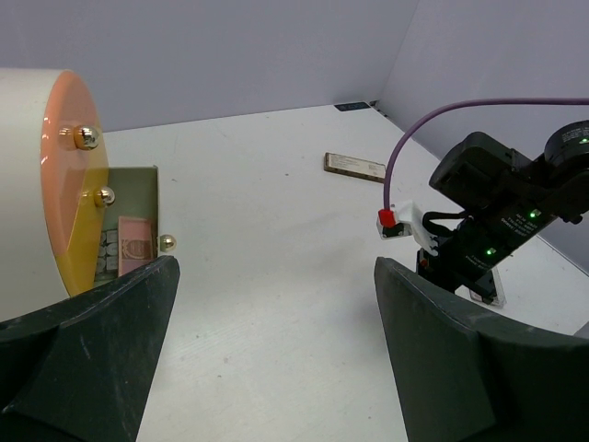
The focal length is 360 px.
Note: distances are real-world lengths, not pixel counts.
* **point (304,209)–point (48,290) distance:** 414 millimetres
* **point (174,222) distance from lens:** 552 millimetres
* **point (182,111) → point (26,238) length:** 534 millimetres
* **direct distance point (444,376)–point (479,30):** 894 millimetres
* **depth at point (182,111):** 732 millimetres
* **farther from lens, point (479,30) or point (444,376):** point (479,30)
